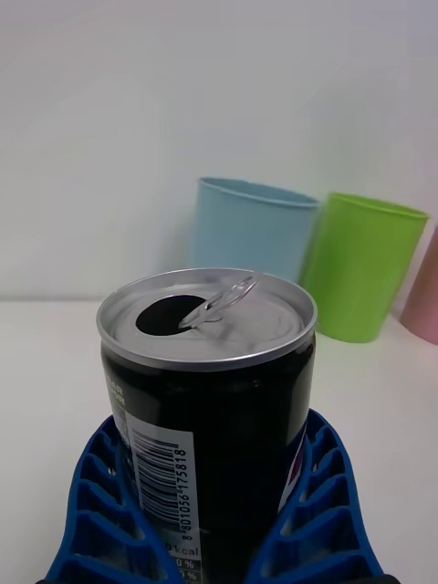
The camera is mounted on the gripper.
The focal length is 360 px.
[request] Give the depth of pixel (105, 160) relative to the camera. Use inches.
[reply] 20.3
[request] From the camera, how far is pixel (343, 432)? Use inches.
[reply] 15.5
[request] whether pixel (331, 175) is farther from the viewer than pixel (365, 457)
(Y/N)
[reply] Y.
[request] So how far away from us is pixel (370, 104) in this picture? Use inches.
[reply] 23.5
[request] Looking at this photo, what's the depth of pixel (78, 202)? Use inches.
[reply] 20.8
[request] What's the camera depth reading for pixel (299, 85)? Use inches.
[reply] 21.7
